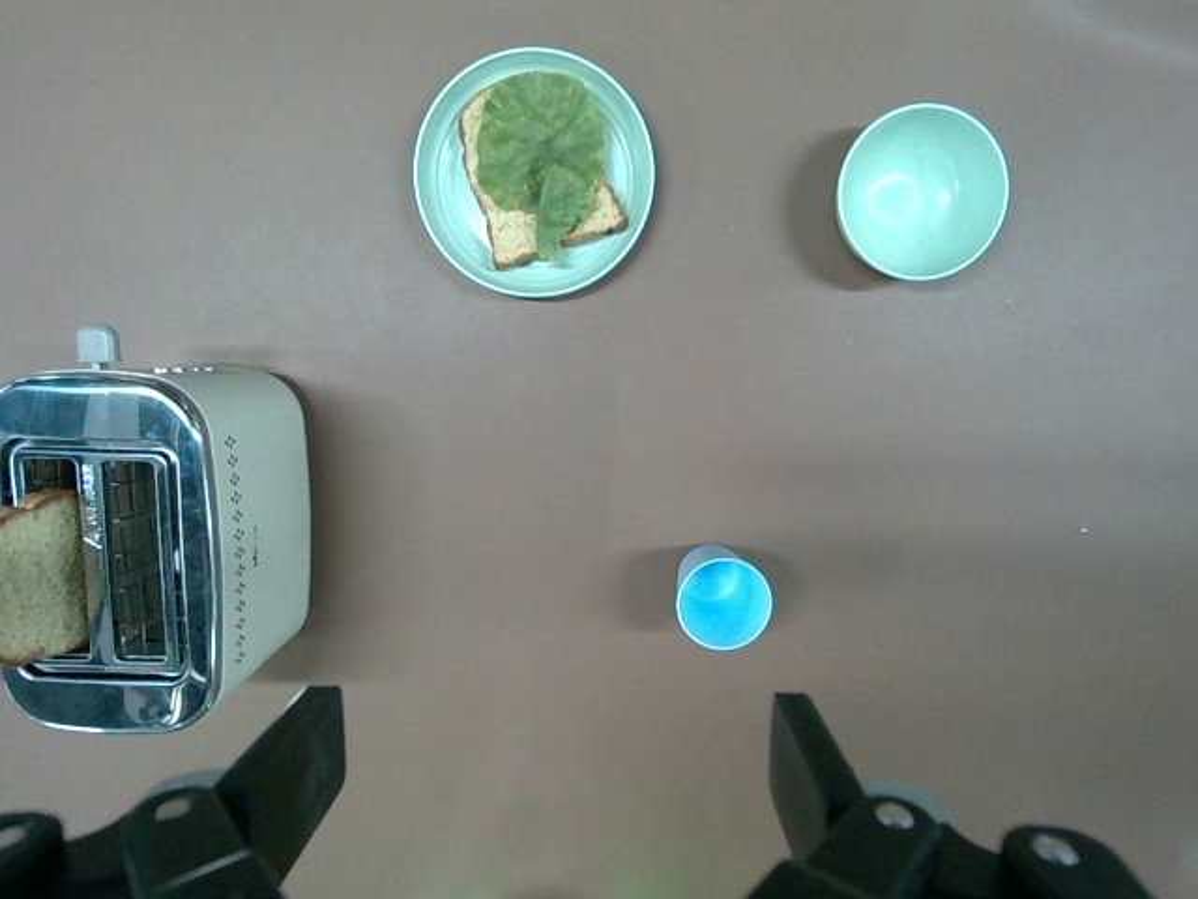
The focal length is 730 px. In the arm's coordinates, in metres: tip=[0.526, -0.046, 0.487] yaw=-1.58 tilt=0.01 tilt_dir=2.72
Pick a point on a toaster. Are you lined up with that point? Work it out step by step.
Toaster: pixel (180, 457)
Spot straight below the gripper: (596, 473)
Offset right in the image ≈ -0.271 m
Offset up in the image ≈ 0.037 m
Image right, in the arm's axes = (cos(yaw), sin(yaw)) = (cos(-1.58), sin(-1.58)) = (-0.009, -1.000)
Image up, in the arm's axes = (-sin(yaw), cos(yaw)) = (1.000, -0.009)
Move = offset right × image right + offset up × image up = -0.271 × (-0.009, -1.000) + 0.037 × (1.000, -0.009) = (0.039, 0.271) m
Goal = tip + move = (0.526, -0.046) + (0.039, 0.271) = (0.565, 0.225) m
Distance to move = √(0.039² + 0.271²) = 0.274 m
Lined up (within 0.02 m)? 0.274 ≥ 0.02, so no
